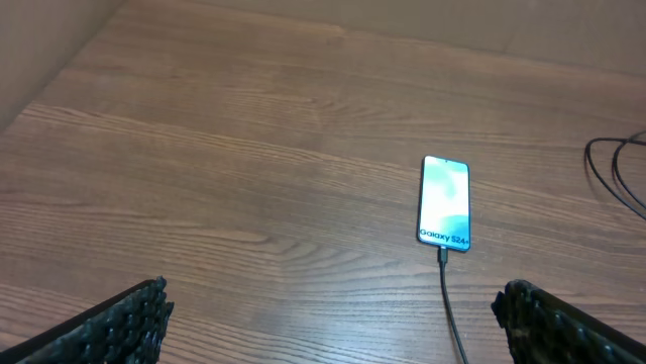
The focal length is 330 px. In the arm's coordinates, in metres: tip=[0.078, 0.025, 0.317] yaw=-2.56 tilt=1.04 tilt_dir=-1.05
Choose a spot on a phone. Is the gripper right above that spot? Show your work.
Phone: at (445, 216)
Where the gripper would land: below the image
Offset right in the image ≈ 0.215 m
Offset up in the image ≈ 0.201 m
Image right, in the arm's axes = (cos(yaw), sin(yaw)) = (cos(-2.56), sin(-2.56)) = (-0.836, -0.549)
Image up, in the arm's axes = (-sin(yaw), cos(yaw)) = (0.549, -0.836)
Move = offset right × image right + offset up × image up = 0.215 × (-0.836, -0.549) + 0.201 × (0.549, -0.836) = (-0.069, -0.286) m
Goal = tip + move = (0.078, 0.025) + (-0.069, -0.286) = (0.009, -0.261) m
Distance to move = √((-0.069)² + (-0.286)²) = 0.294 m
Lined up (within 0.02 m)? 0.294 ≥ 0.02, so no
